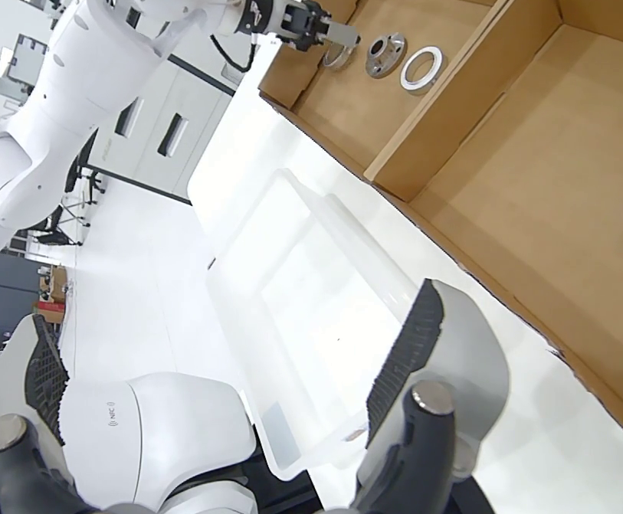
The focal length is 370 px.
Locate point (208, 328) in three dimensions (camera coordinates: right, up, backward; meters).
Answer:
(-0.664, -0.441, -2.187)

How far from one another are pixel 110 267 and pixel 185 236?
67.50 inches

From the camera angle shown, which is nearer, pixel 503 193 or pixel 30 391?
pixel 30 391

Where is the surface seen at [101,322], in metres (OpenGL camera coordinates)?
(-2.254, -0.677, -3.509)

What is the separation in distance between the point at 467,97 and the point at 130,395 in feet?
1.78

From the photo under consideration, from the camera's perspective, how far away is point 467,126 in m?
0.40

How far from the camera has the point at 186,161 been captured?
41.76 inches

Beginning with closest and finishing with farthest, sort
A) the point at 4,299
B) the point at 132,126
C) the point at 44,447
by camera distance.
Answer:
1. the point at 44,447
2. the point at 132,126
3. the point at 4,299

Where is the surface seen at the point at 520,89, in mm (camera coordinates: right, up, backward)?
(188, 153, -380)

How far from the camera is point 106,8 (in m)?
0.34

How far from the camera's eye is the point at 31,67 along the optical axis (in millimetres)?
4303

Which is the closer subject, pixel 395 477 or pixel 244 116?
pixel 395 477

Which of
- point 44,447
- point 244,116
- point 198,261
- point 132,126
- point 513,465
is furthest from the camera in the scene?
point 198,261

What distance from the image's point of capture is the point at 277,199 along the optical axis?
470 mm

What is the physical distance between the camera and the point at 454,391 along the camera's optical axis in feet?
0.27

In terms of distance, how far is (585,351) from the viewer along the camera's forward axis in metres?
0.29

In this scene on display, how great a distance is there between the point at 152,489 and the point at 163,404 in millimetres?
111

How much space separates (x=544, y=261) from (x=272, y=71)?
1.518 ft

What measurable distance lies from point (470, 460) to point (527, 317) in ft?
0.80

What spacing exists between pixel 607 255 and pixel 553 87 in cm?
15.8

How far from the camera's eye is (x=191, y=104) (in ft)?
3.22

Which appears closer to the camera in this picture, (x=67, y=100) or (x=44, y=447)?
(x=44, y=447)

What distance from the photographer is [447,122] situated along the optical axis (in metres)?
0.38
